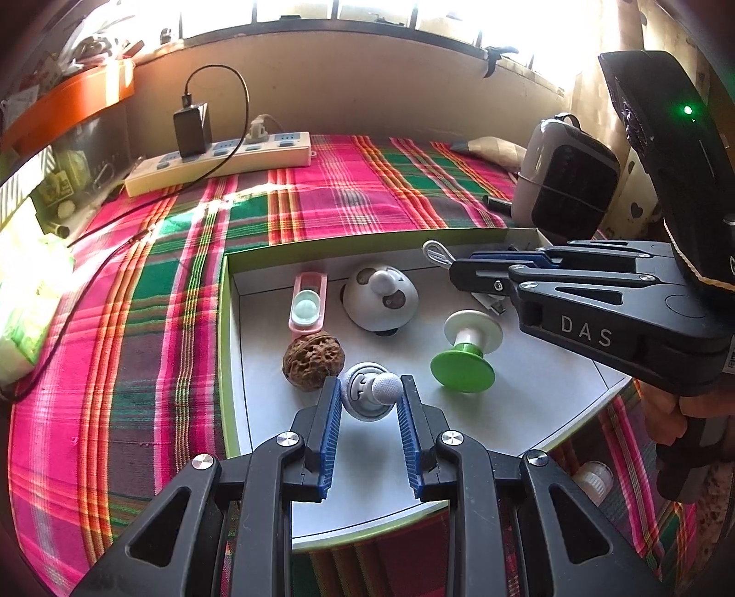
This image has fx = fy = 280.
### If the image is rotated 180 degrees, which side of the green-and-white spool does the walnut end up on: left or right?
Right.

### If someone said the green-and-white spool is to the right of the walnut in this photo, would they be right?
Yes.

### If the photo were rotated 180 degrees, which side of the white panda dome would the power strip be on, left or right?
Right.

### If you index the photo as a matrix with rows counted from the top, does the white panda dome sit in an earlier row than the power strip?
No.

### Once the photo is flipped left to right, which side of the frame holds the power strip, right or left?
Right.

